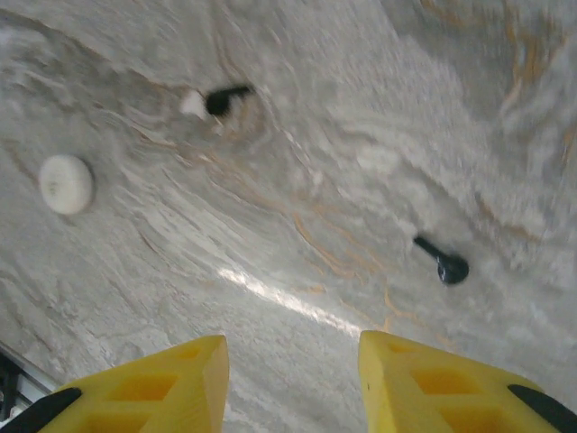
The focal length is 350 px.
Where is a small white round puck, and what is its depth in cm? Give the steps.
Position in the image: (65, 178)
Endpoints: (66, 155), (66, 214)
Size in the image = 214 - 155 = 59 px
Actual size ≈ 4.8 cm
Depth = focal length * actual size / size in the image = 350 * 4.8 / 59 = 28.5 cm
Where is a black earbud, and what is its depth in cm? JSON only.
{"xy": [452, 268], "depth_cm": 18.5}
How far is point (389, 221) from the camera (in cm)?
20.2
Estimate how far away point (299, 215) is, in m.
0.224
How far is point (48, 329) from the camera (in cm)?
34.4
